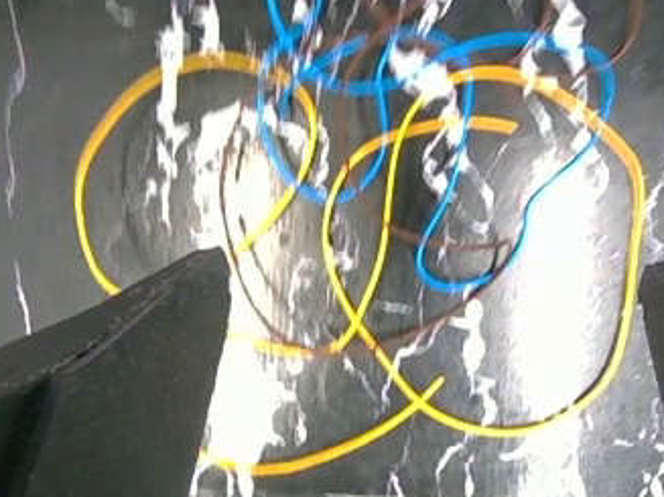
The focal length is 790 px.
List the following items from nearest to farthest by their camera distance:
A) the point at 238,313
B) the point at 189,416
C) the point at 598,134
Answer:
the point at 189,416 → the point at 598,134 → the point at 238,313

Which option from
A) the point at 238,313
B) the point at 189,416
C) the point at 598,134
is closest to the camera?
the point at 189,416

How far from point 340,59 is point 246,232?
7.9 cm

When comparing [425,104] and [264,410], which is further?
[264,410]

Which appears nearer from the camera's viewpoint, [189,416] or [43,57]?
[189,416]

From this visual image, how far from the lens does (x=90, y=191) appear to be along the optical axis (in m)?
0.331

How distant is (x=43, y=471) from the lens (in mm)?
87

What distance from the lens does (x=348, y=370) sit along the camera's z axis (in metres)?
0.330

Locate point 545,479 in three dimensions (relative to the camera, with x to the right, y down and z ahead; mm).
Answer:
(89, 96, 328)

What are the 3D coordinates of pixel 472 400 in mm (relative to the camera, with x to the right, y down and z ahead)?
(58, 62, 327)

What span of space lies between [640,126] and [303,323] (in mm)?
159

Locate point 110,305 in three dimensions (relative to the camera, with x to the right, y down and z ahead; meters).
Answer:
(-0.031, 0.008, 0.119)

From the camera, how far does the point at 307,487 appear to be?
1.106 feet

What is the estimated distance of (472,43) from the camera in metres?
0.309

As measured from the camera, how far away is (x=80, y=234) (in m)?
0.333

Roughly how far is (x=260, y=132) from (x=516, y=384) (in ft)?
0.479

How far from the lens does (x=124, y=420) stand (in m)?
0.108

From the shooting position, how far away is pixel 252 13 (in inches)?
12.44

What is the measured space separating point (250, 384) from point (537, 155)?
0.149m

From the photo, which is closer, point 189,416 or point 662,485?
point 189,416

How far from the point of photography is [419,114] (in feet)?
1.032

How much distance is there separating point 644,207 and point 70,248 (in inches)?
9.15

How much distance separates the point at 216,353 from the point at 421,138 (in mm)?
186
